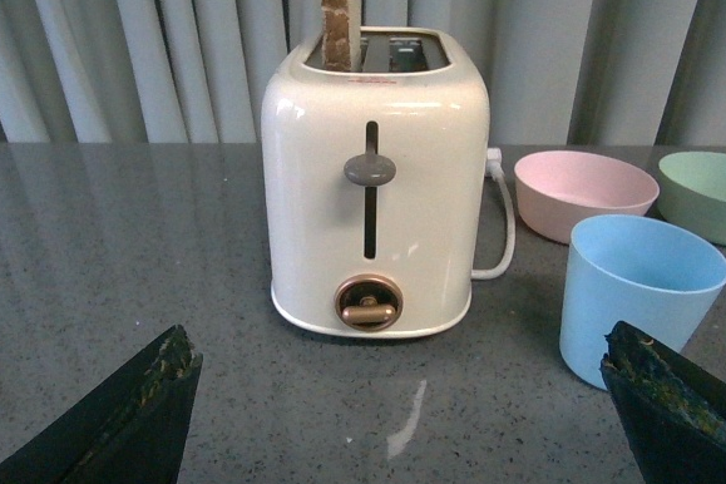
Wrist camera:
Question: How far is the fingertip position from the pink bowl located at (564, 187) in metres?
Answer: 0.44 m.

Question: How much approach distance remains between the fingertips and the cream toaster in metres?
Answer: 0.15 m.

Question: With a tolerance of 0.009 m, is the gripper pointed at the cream toaster?
Answer: Nope.

Question: Which way should I jog the tool to line it up with the light blue cup, left or right?
Answer: Right.

Question: How far should I advance the hand so its fingertips are level with the light blue cup in metres?
Answer: 0.17 m.

